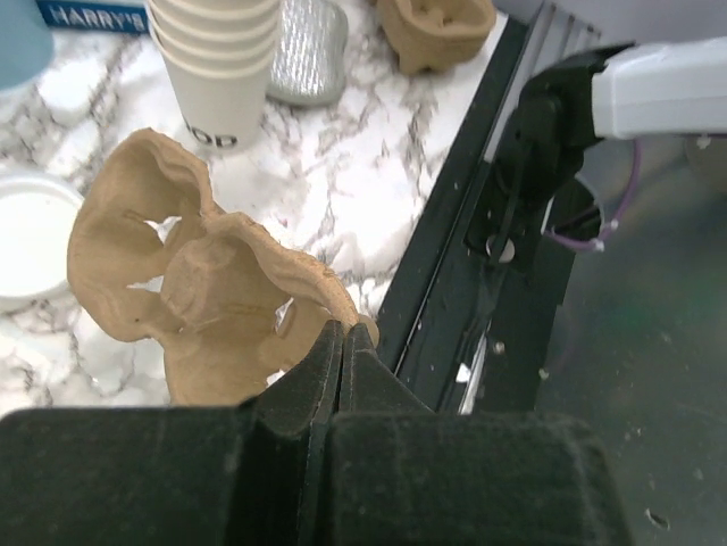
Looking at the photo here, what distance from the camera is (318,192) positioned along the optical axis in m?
0.41

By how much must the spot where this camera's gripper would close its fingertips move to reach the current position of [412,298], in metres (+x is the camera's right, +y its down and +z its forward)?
(0.048, -0.001, 0.252)

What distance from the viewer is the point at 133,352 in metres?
0.33

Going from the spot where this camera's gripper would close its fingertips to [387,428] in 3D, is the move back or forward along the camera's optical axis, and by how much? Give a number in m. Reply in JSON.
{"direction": "back", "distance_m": 0.116}

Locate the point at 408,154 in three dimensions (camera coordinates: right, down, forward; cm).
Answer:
(4.3, -12.7, 45.5)

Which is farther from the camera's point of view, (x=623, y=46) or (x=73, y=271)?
(x=623, y=46)

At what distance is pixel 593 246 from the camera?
1.507 feet

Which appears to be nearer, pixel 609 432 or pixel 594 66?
pixel 594 66

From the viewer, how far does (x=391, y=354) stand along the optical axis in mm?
379

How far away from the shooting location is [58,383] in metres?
0.31

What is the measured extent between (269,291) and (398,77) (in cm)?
37.5

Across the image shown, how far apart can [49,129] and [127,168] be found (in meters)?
0.21

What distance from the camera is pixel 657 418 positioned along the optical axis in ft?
1.35

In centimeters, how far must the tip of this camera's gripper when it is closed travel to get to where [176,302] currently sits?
9.7

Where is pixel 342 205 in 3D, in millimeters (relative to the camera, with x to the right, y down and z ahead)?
(-22, -68, 415)

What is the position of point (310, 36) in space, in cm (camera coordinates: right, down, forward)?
(-5.7, -24.7, 45.2)

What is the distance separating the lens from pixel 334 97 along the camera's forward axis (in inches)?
17.45

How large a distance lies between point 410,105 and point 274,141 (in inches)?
6.22

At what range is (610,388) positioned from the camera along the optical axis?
412mm

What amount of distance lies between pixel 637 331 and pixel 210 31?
0.46 m

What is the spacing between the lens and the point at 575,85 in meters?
0.33

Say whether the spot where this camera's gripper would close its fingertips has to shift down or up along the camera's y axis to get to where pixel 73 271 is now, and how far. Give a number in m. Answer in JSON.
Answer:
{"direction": "up", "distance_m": 0.022}

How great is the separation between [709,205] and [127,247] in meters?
0.62

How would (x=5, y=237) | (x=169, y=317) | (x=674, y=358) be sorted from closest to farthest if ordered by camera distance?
(x=169, y=317) → (x=5, y=237) → (x=674, y=358)

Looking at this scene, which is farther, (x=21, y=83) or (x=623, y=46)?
(x=21, y=83)

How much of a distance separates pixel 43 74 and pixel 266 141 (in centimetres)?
19.9

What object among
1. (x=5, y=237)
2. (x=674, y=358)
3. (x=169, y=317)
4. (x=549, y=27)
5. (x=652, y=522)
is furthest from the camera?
(x=549, y=27)
